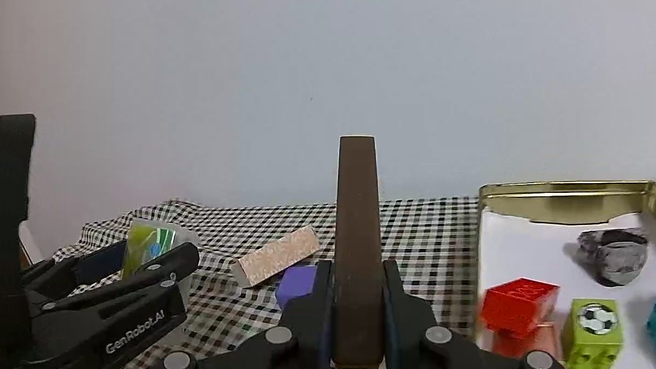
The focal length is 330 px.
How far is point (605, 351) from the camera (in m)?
0.118
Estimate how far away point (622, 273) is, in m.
0.178
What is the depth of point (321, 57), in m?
0.353
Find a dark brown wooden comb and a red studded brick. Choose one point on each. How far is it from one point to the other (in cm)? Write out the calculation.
Dark brown wooden comb: pixel (358, 245), depth ≈ 11.6 cm
Red studded brick: pixel (518, 299), depth ≈ 15.0 cm
Offset in the image plane ≈ 9.3 cm
Depth offset = 15.0 − 11.6 = 3.4 cm
Straight-line distance = √(offset in the image plane² + depth offset²) = √(9.3² + 3.4²) = 9.9 cm
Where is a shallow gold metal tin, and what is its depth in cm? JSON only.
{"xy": [562, 190], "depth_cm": 28.1}
